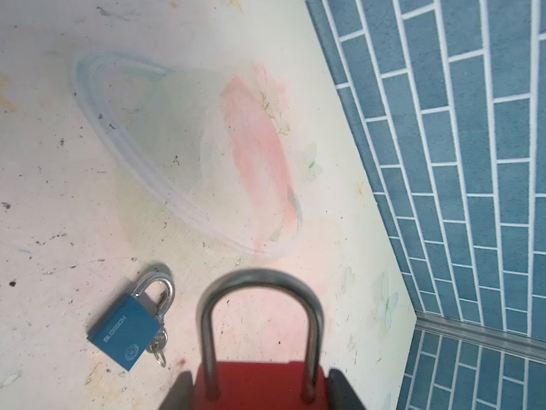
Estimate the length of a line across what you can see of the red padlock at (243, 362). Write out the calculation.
Physical size ≈ 3.3 cm
Edges: (202, 362), (318, 362)
Apparent size = 318 - 202 = 116 px
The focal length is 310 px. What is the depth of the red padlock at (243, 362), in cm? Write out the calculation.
Distance from the camera = focal length * physical size / apparent size = 310 * 3.3 / 116 = 8.8 cm
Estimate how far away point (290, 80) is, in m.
0.363
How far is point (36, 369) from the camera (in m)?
0.183
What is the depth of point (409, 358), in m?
0.787
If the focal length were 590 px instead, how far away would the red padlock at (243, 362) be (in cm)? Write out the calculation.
Distance from the camera = focal length * physical size / apparent size = 590 * 3.3 / 116 = 16.8 cm
